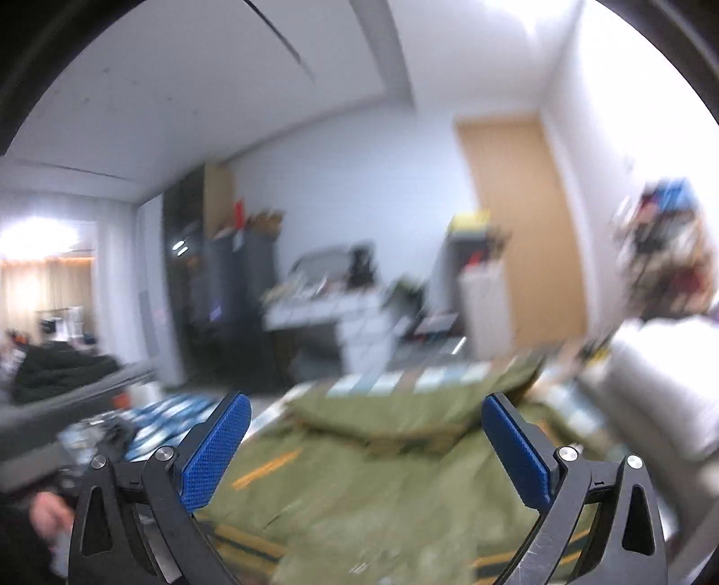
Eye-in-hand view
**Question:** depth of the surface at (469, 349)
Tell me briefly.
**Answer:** The camera is 1.63 m from the surface at (469, 349).

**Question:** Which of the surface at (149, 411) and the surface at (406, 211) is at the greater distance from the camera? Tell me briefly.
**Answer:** The surface at (406, 211) is farther.

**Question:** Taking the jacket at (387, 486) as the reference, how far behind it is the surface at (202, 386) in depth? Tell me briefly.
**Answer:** 1.98 m.

